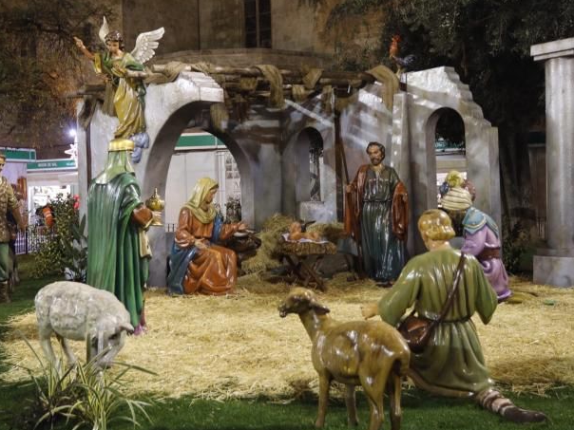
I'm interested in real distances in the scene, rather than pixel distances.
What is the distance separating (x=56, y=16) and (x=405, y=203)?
13.6 meters

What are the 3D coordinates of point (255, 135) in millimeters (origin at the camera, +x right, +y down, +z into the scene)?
(-573, -1437, 13109)

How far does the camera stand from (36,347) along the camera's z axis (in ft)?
22.9

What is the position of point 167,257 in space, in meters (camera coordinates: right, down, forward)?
(-1.77, 0.63, 10.84)

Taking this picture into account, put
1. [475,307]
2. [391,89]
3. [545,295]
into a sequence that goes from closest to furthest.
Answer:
[475,307] → [545,295] → [391,89]

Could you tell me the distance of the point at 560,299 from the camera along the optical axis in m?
8.92

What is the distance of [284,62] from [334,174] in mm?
10894

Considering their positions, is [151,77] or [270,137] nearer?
[151,77]

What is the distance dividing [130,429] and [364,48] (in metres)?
13.9

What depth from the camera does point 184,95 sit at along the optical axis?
9441 millimetres

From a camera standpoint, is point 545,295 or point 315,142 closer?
point 545,295

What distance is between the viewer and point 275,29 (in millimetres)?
26741

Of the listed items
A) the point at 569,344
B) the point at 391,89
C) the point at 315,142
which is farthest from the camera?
the point at 315,142

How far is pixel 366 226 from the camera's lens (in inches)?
424

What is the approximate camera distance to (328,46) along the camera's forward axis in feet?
79.4

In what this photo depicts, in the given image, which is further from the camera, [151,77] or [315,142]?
[315,142]

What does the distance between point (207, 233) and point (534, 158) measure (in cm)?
1294

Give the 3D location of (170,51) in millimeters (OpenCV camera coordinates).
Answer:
(-4379, -6149, 27275)

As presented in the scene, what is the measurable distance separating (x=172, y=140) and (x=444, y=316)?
640 centimetres

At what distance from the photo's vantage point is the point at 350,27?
2234cm

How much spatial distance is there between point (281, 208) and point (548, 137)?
4987mm

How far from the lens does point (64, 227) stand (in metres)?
12.5

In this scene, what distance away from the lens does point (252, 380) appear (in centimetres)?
548
